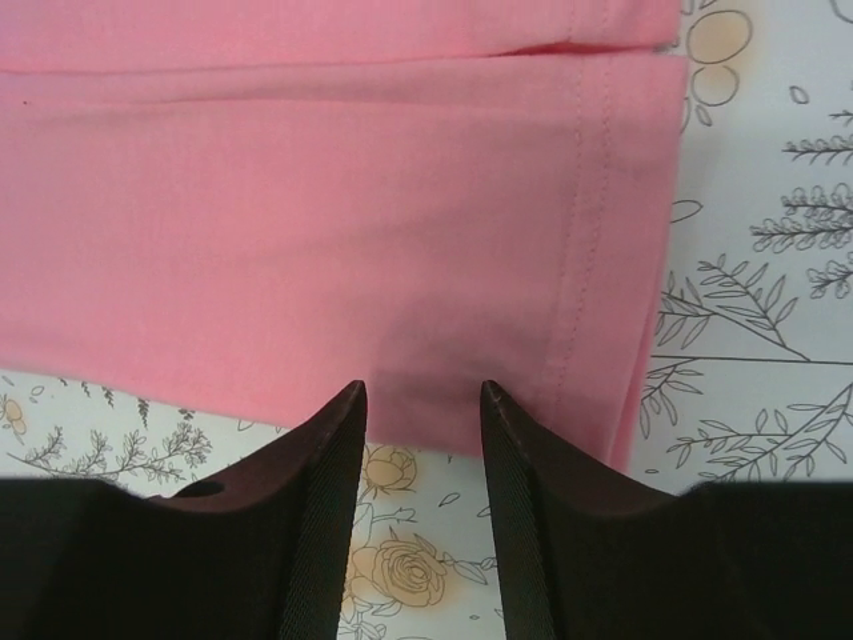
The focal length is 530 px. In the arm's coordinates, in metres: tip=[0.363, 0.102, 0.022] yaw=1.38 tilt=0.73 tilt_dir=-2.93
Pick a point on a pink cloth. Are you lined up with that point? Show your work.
Pink cloth: pixel (235, 240)
Spot straight below the gripper: (431, 384)
Error right in the image ≈ -0.066 m
Error up in the image ≈ 0.042 m
Image right, in the arm's axes = (cos(yaw), sin(yaw)) = (cos(1.38), sin(1.38)) = (0.190, 0.982)
Image up, in the arm's axes = (-sin(yaw), cos(yaw)) = (-0.982, 0.190)
Move = error right × image right + error up × image up = -0.066 × (0.190, 0.982) + 0.042 × (-0.982, 0.190) = (-0.054, -0.057) m
New position = tip + move = (0.363, 0.102) + (-0.054, -0.057) = (0.309, 0.045) m
Length of the move = √((-0.054)² + (-0.057)²) = 0.079 m
Lined up (within 0.02 m)? 0.079 ≥ 0.02, so no
